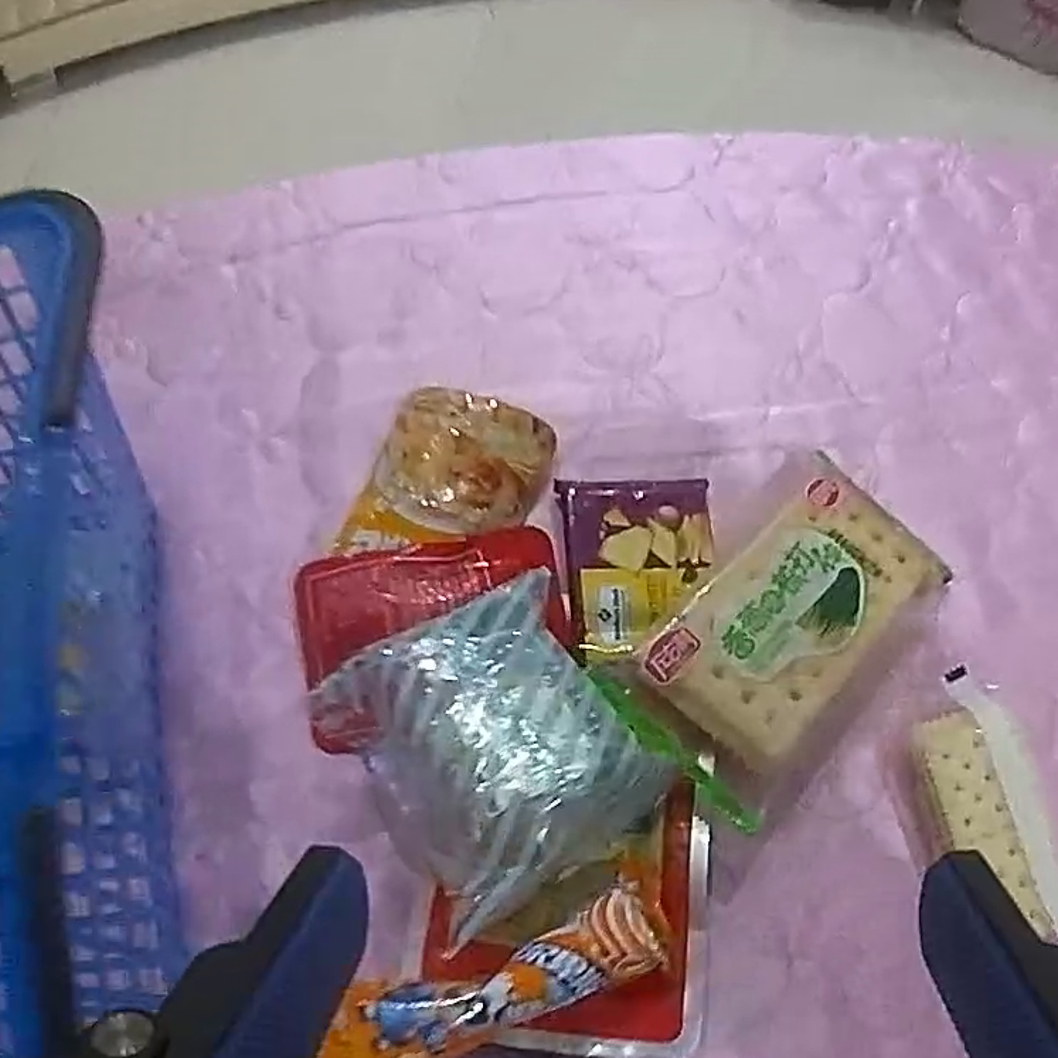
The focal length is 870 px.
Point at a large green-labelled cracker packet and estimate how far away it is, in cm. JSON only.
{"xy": [789, 615], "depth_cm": 25.0}
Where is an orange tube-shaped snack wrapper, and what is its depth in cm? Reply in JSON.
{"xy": [485, 1004], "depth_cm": 18.7}
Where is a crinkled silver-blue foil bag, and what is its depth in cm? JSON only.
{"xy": [506, 764], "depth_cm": 20.2}
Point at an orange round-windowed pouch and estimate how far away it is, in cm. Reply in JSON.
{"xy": [463, 466], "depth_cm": 26.6}
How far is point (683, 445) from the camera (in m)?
0.290
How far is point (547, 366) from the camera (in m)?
0.298
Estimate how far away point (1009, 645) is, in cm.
27.6
